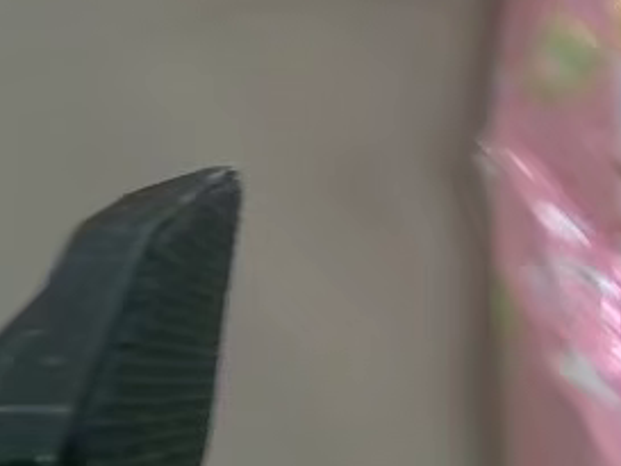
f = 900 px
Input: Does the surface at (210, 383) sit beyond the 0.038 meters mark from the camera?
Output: yep
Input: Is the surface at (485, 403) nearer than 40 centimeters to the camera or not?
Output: yep
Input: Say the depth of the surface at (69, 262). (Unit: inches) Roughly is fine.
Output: It's about 3 inches away.
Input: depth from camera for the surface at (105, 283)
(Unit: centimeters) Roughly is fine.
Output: Roughly 7 centimeters from the viewpoint.
